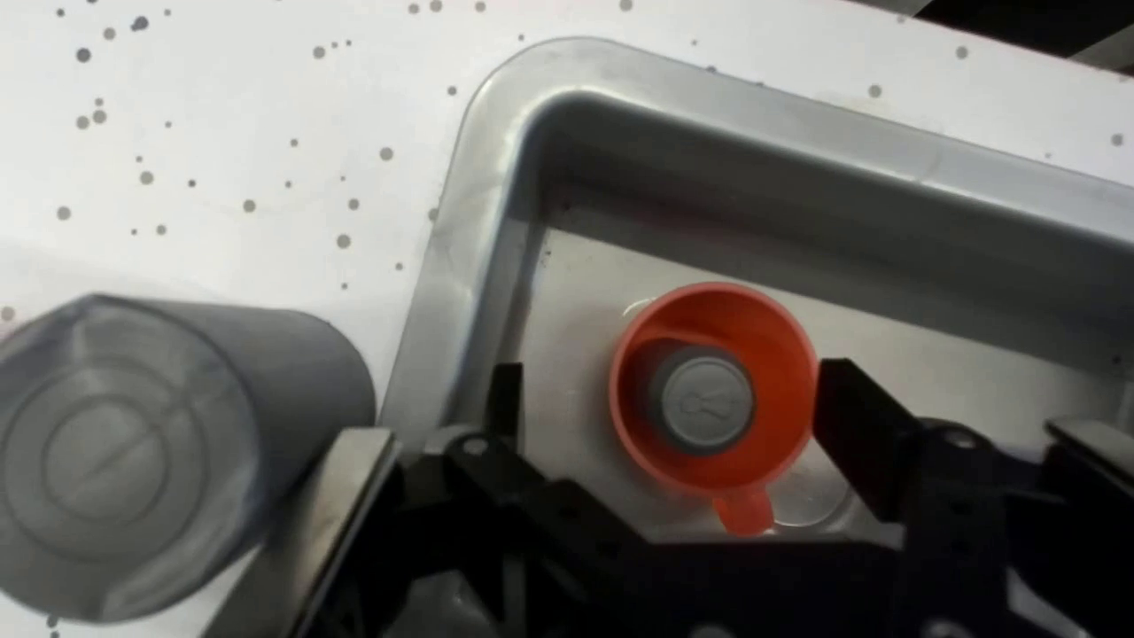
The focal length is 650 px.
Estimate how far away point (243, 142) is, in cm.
15.1
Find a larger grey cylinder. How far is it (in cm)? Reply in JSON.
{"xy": [169, 461], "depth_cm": 9.3}
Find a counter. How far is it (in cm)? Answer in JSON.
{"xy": [267, 160], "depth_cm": 15.1}
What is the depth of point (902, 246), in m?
0.190
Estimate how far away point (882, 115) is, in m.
0.152
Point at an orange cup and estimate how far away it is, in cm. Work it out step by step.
Pixel: (780, 371)
Endpoints: (673, 486), (757, 291)
Size in pixels = sqrt((757 - 673)^2 + (486 - 291)^2) = 212 px
Physical size: about 5.7 cm
Distance from the camera = focal length * physical size / size in pixels = 650 * 5.7 / 212 = 17.5 cm
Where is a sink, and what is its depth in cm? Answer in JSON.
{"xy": [885, 145], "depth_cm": 15.1}
